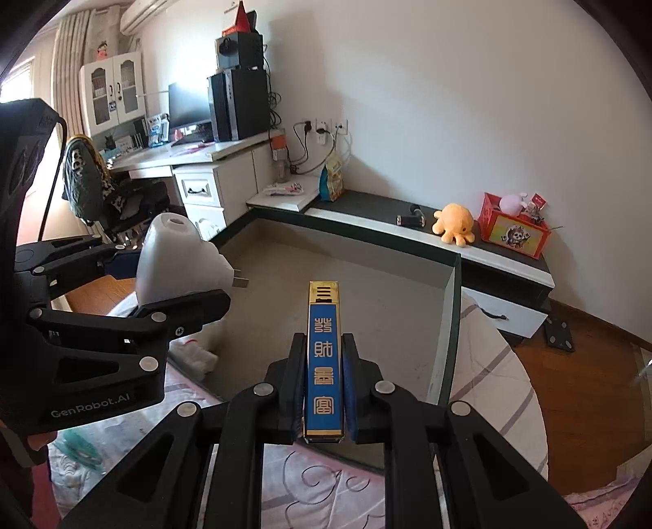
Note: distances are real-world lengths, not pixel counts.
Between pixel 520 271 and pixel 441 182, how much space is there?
0.572 metres

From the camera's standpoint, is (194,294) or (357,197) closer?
(194,294)

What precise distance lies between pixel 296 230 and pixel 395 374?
222 mm

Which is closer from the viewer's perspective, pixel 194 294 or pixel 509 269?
pixel 194 294

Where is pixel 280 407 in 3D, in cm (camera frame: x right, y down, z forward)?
(-1.3, 4.0, 7.0)

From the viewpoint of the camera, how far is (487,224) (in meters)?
0.908

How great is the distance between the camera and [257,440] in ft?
0.188

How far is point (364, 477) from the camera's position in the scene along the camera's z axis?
0.467 feet

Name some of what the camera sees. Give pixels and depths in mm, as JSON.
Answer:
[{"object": "orange plush octopus", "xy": [452, 224], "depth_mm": 901}, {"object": "computer", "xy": [236, 105], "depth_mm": 900}, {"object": "small black flashlight", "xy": [411, 220], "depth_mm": 992}, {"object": "low dark cabinet", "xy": [366, 212], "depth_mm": 1109}, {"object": "red basket", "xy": [513, 231], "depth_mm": 853}]

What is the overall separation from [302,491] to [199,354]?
137 millimetres

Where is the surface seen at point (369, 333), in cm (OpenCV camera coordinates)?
(4.8, 5.4, 24.5)

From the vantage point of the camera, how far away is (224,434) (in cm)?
5.3

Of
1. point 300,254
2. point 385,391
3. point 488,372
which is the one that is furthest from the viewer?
point 300,254

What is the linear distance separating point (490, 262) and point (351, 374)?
101.3 cm

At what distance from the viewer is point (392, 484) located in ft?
0.134

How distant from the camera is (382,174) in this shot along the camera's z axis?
3.889 ft

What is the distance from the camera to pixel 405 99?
894mm

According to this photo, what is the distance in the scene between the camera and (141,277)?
0.333 ft
